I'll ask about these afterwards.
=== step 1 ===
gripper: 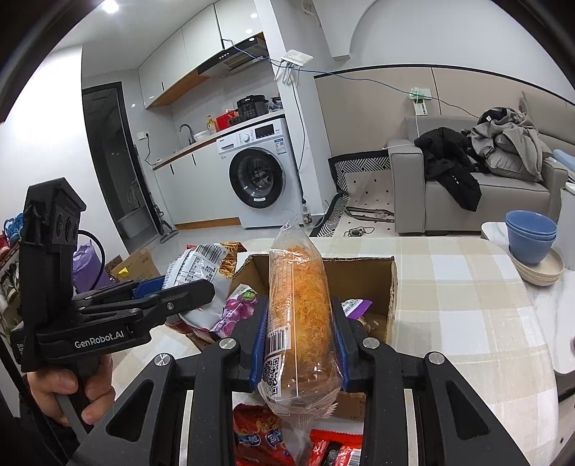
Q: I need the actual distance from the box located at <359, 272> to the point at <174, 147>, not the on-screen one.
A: 3.30 m
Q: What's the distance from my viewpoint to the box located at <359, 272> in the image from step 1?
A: 0.28 m
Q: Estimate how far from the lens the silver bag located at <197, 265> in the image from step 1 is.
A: 0.15 m
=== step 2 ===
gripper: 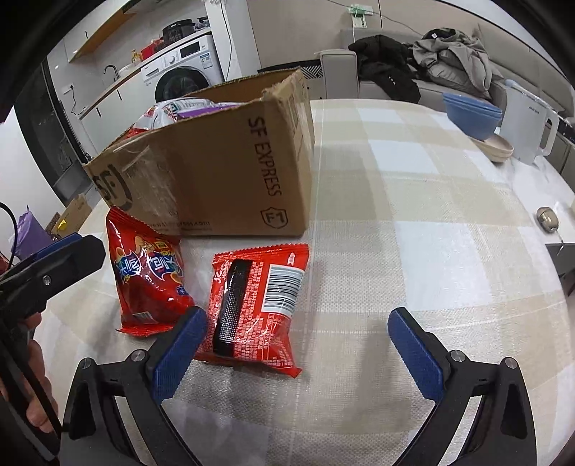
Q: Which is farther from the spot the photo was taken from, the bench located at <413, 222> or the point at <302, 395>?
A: the bench located at <413, 222>
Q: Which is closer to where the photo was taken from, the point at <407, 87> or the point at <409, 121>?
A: the point at <409, 121>
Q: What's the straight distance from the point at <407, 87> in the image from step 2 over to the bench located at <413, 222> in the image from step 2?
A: 1.22 m
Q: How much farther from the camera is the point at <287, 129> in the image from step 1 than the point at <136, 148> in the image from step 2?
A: 1.44 m
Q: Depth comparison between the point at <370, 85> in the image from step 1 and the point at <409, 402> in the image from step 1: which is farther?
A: the point at <370, 85> in the image from step 1
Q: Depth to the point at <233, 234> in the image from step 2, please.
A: 0.18 m
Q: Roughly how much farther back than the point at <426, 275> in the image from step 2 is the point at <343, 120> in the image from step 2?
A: 0.18 m
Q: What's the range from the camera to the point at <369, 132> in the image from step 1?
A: 1.69 m
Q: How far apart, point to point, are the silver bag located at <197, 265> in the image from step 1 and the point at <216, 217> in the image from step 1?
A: 2.45 m
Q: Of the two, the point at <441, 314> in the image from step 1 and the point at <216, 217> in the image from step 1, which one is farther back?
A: the point at <216, 217> in the image from step 1
